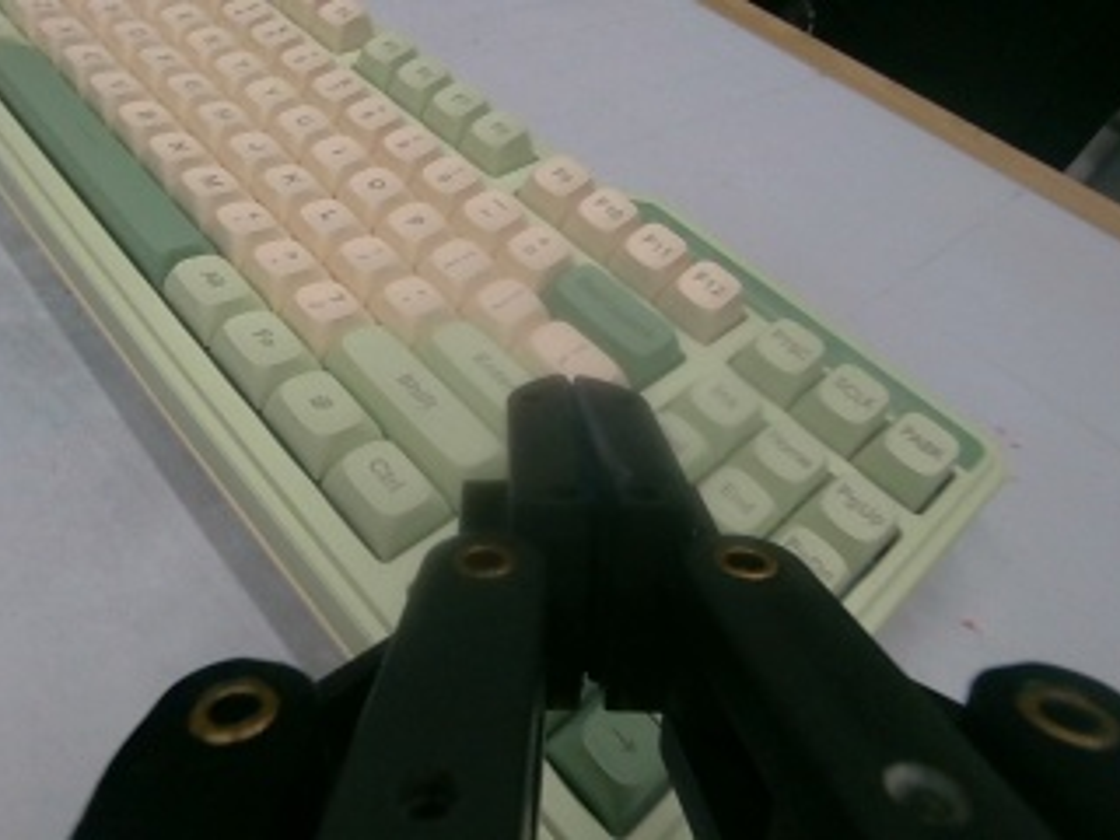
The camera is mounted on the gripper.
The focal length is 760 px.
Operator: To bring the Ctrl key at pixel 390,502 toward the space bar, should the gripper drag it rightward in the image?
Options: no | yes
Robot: no
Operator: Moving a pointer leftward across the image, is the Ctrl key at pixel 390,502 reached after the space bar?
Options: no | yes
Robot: no
